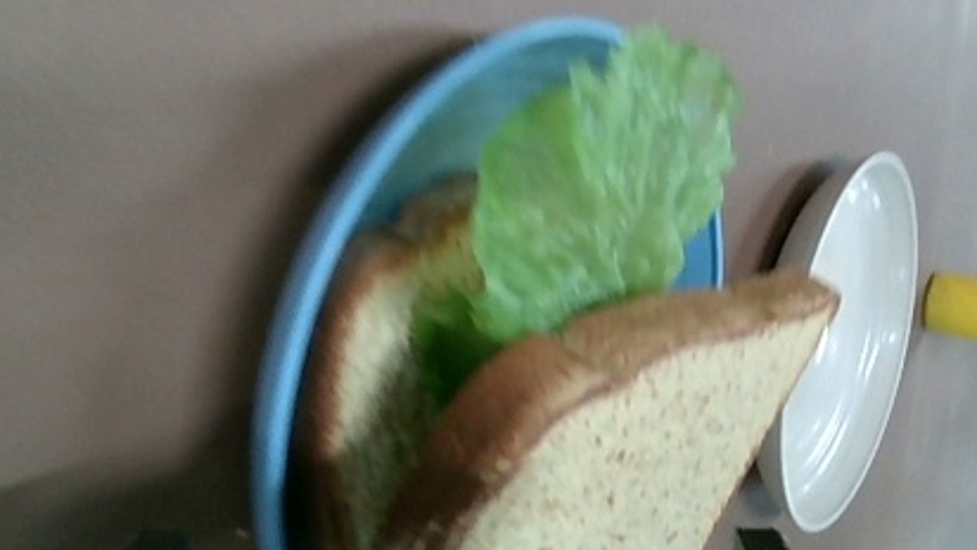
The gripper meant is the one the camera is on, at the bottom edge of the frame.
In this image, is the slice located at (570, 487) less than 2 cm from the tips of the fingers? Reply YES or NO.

NO.

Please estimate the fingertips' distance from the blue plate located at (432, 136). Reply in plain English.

Approximately 9.6 cm.

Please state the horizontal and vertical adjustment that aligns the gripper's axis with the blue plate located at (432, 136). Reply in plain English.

Go 1.1 cm to the left and 7.2 cm up.

